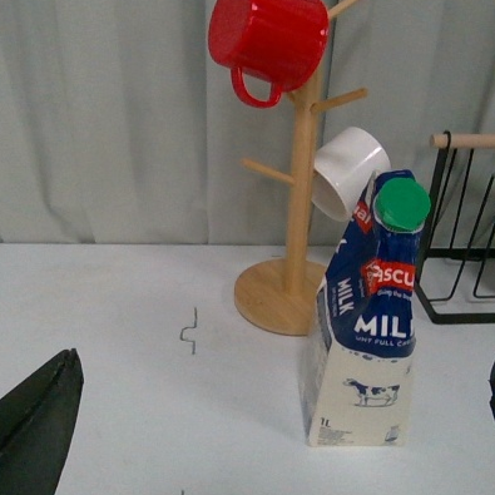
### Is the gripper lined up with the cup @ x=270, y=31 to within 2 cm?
no

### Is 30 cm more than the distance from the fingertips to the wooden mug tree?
no

